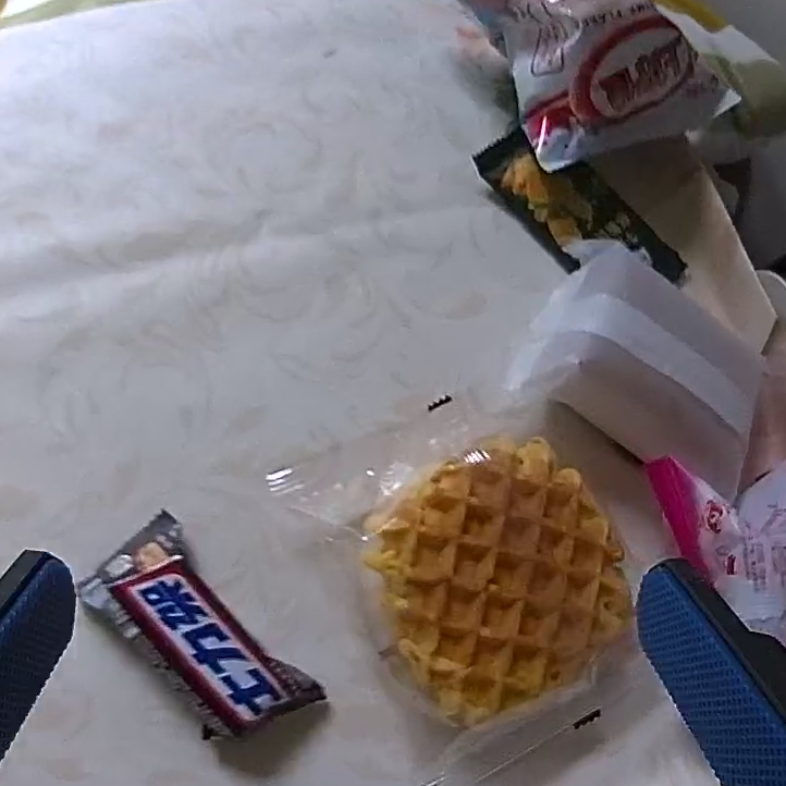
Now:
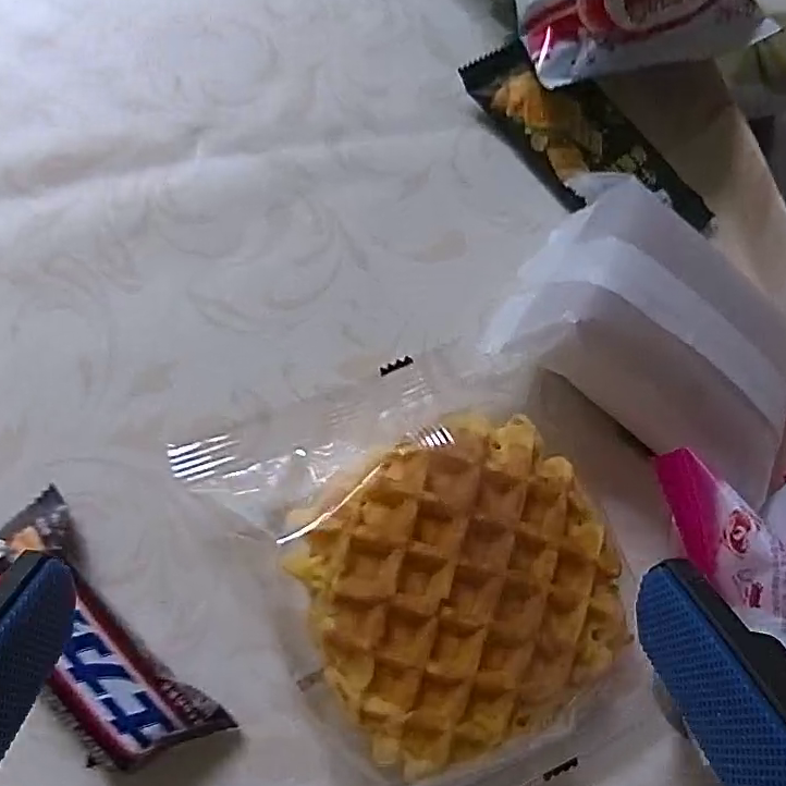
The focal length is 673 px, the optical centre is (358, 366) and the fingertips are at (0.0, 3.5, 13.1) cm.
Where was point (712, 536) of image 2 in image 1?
[694, 523]
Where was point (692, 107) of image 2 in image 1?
[666, 173]
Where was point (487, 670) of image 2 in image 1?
[524, 633]
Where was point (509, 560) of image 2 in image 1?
[537, 547]
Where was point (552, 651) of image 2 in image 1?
[574, 618]
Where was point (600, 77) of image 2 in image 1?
[588, 158]
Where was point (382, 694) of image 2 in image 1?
[446, 655]
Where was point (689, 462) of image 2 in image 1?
[672, 466]
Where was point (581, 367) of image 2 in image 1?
[584, 398]
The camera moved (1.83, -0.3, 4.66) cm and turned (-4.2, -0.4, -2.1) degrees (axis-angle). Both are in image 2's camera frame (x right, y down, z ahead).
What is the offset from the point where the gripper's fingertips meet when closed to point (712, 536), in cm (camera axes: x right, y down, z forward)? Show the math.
Match in image 1: (694, 523)
Lens distortion: noticeable, but triangulation still works here
Corrected for the turn = (694, 523) rotated by (4.2, 0.4, 2.1) degrees = (690, 484)
Parallax in y = 484 − 536 = -52 px
Pixels from centre = 484 − 366 = 118 px
Depth = (focal length × move down − pixels from centre × move ahead) ÷ parallax = (673 × (-0.3) − 118 × 4.66) ÷ (-52) = (-201.9 − 549.88) ÷ (-52) = -751.78 ÷ (-52) = 14.5 cm
Right of the camera ≈ 8.7 cm
Down from the camera ≈ 4.2 cm
From the fingertips = (right, down, depth) − fingertips = (8.7, 4.2, 14.5) − (0.0, 3.5, 13.1) = (8.7, 0.7, 1.4) cm
Would the fingertips close on that exact spot? no
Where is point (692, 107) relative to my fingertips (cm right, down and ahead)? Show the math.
Match in image 1: (666, 173)
Lens distortion: too large to triangulate
Depth ≈ 22.2 cm
Right of the camera ≈ 12.9 cm
Down from the camera ≈ -10.0 cm
From the fingertips = (right, down, depth) − fingertips = (12.9, -10.0, 22.2) − (0.0, 3.5, 13.1) = (12.9, -13.5, 9.1) cm
Would the fingertips close on that exact spot? no
